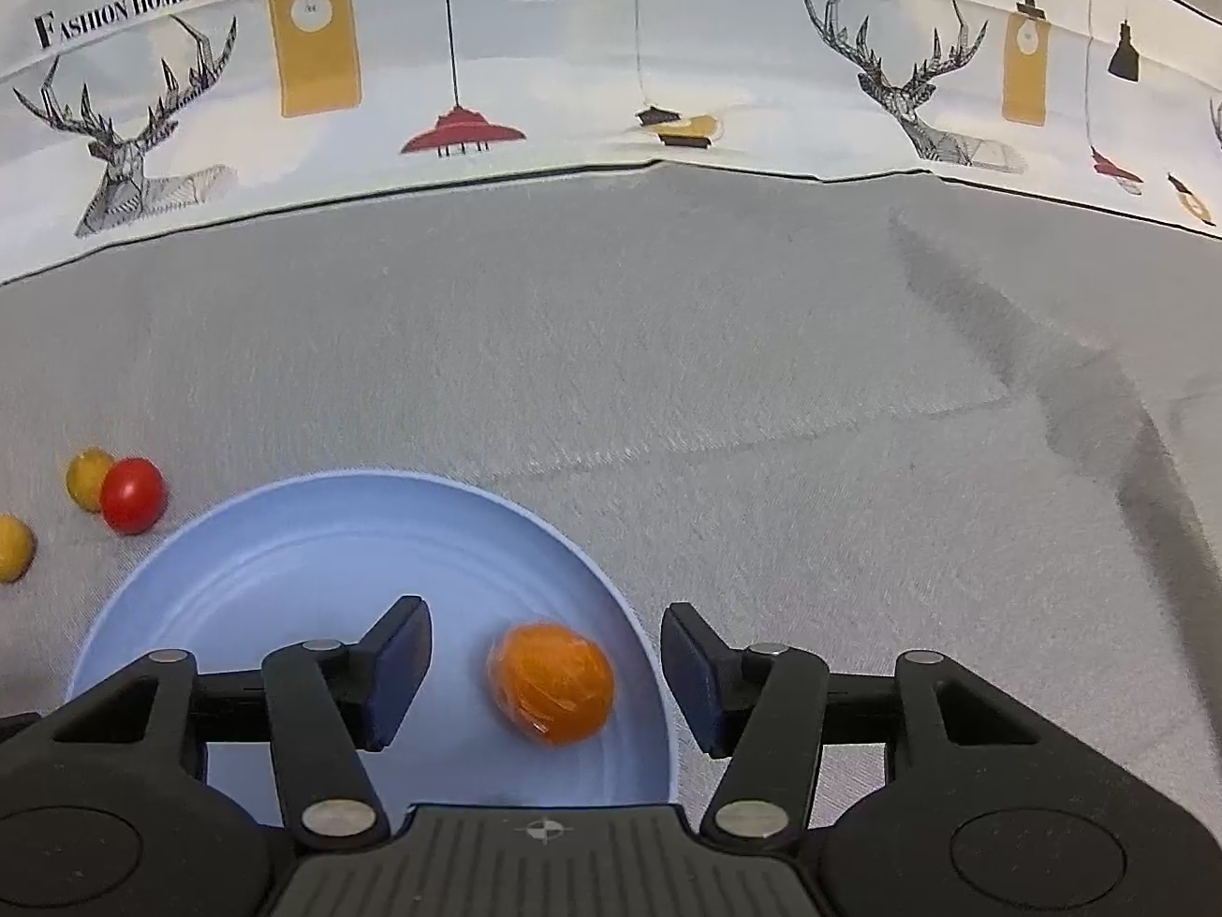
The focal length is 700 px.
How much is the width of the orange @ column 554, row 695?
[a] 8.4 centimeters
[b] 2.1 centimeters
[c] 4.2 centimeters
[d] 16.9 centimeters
[c] 4.2 centimeters
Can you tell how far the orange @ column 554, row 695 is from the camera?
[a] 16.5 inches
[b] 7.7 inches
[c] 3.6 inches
[b] 7.7 inches
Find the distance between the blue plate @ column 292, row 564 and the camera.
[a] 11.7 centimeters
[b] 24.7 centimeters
[b] 24.7 centimeters
